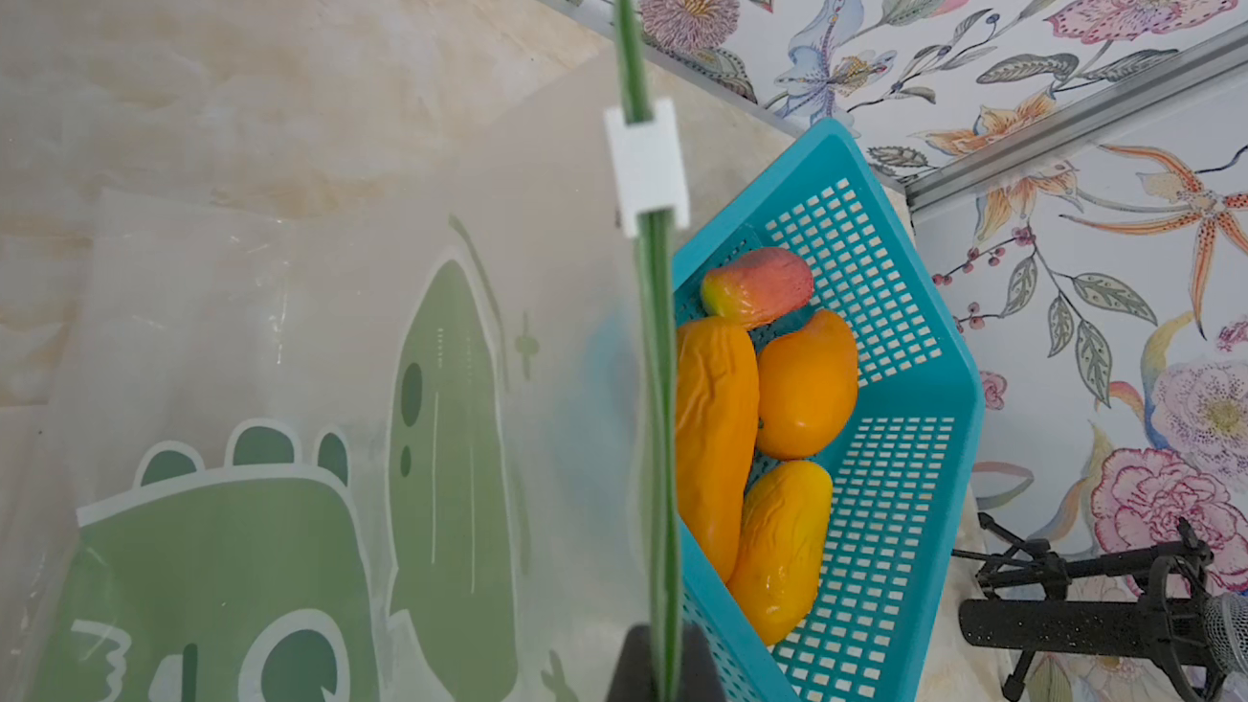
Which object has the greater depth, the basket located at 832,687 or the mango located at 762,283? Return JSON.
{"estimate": "mango"}
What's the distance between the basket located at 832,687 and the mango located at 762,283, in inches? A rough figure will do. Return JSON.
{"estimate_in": 10}
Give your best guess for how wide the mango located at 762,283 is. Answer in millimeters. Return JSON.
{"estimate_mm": 50}
